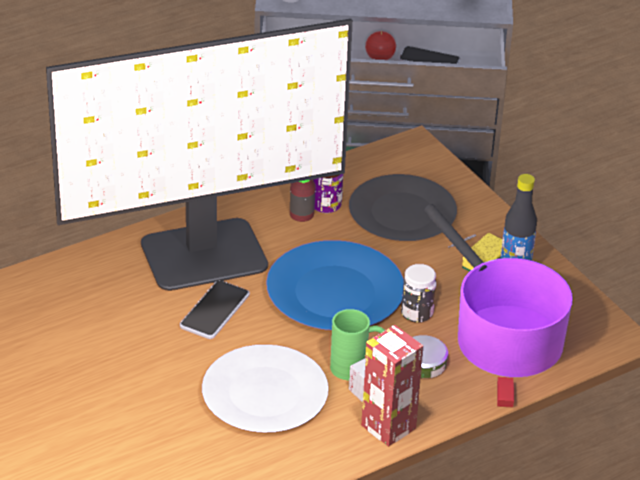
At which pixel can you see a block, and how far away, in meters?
(505, 392), 3.372 meters

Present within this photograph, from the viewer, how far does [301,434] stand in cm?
330.0

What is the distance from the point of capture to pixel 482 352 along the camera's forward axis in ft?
11.217

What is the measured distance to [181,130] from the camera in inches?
136.09

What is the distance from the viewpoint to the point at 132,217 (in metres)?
5.072

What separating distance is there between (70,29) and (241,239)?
7.397 ft

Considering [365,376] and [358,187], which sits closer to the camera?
[365,376]

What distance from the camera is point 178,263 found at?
3.630 meters

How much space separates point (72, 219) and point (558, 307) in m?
0.910

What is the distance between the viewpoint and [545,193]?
521.3 cm

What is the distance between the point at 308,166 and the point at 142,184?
325 mm

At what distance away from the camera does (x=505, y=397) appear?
132.36 inches

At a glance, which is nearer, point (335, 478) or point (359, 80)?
point (335, 478)

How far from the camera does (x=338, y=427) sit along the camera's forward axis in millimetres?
3316

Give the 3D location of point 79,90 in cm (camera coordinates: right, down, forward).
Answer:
(-42.1, -26.2, 332.9)

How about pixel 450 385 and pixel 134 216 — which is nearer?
pixel 450 385

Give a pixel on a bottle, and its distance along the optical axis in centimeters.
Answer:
(302, 200), 372.3 centimeters

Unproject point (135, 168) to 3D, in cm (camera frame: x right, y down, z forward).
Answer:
(-33.7, -13.1, 347.6)

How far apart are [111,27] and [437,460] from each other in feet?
6.602
